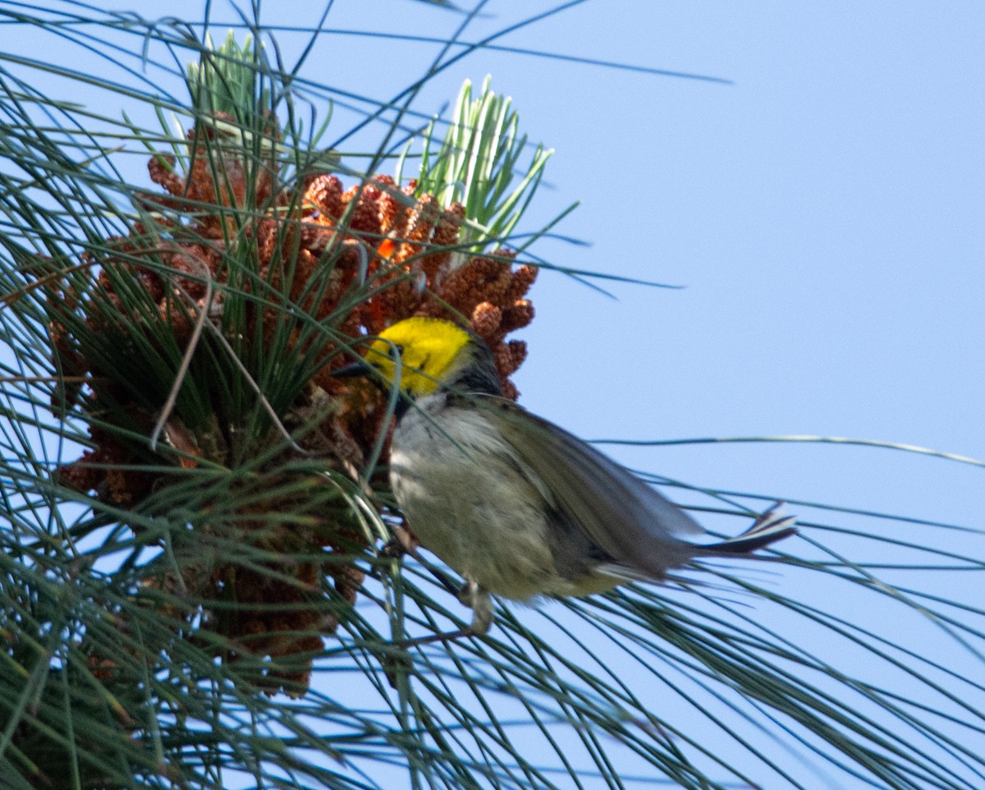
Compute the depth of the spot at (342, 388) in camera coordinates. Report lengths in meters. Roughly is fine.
Around 0.50 meters.
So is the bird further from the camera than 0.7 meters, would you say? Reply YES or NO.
NO.
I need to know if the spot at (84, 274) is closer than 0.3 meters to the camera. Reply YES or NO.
NO.
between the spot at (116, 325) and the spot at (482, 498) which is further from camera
The spot at (482, 498).
